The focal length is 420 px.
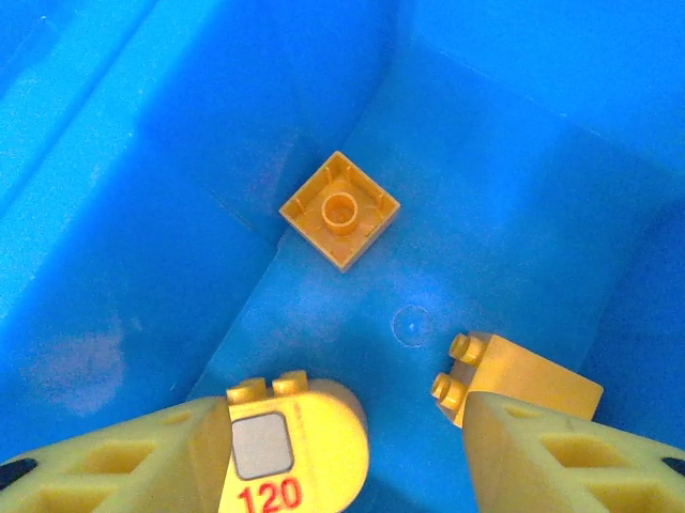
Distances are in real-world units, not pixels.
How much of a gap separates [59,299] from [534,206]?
164 millimetres

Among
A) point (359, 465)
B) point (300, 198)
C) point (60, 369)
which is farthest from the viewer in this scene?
point (300, 198)

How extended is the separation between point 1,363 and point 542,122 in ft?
0.62

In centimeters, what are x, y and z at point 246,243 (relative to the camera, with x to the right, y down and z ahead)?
(-3.2, -0.5, 13.7)

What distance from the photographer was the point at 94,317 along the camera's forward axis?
8.4cm

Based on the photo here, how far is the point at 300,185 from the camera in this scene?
154mm

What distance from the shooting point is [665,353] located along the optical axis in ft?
0.41

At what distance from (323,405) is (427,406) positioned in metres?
0.05

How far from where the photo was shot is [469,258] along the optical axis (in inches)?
6.64

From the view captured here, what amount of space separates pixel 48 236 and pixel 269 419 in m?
0.09

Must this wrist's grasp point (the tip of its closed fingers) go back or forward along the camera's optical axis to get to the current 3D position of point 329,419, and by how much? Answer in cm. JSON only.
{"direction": "forward", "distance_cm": 3.8}

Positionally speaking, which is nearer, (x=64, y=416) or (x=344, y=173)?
(x=64, y=416)

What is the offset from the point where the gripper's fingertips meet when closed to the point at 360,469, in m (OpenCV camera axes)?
(0.004, 0.031, 0.036)

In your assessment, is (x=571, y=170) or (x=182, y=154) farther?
(x=571, y=170)

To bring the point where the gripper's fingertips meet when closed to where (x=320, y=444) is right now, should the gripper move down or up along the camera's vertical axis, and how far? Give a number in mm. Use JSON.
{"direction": "down", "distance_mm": 23}

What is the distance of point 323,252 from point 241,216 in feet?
0.13

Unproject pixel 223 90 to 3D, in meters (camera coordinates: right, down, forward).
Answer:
(-0.024, -0.034, 0.084)

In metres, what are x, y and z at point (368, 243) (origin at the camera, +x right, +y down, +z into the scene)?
(0.009, -0.005, 0.159)

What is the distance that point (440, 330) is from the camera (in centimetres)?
16.5

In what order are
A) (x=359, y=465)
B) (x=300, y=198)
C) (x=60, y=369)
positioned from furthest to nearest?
(x=300, y=198), (x=359, y=465), (x=60, y=369)

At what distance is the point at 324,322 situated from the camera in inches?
6.58

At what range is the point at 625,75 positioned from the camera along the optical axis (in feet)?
0.46

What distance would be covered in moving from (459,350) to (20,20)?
0.788ft

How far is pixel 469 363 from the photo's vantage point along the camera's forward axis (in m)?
0.14

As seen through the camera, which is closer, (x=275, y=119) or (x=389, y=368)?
(x=275, y=119)

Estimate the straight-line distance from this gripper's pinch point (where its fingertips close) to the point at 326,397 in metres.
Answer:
0.04

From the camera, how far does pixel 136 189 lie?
76mm
